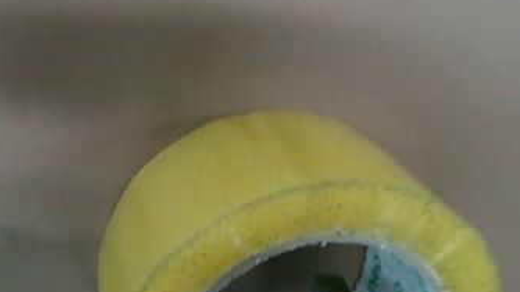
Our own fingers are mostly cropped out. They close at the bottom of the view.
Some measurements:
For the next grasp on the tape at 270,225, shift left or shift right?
right
